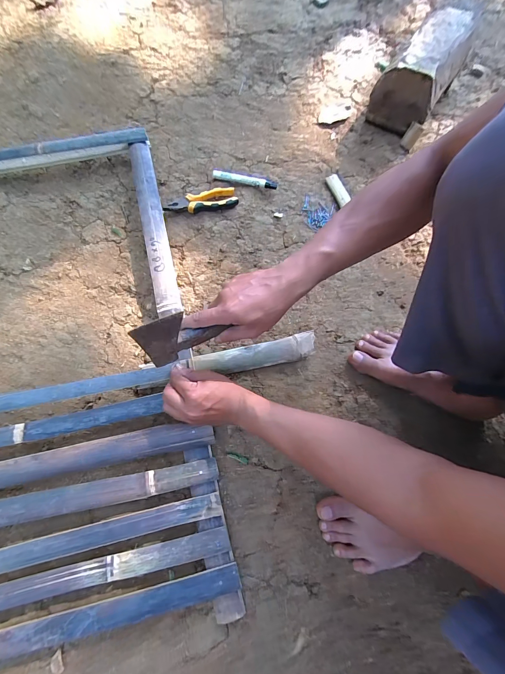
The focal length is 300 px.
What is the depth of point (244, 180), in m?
0.637
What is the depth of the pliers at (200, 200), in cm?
62.9
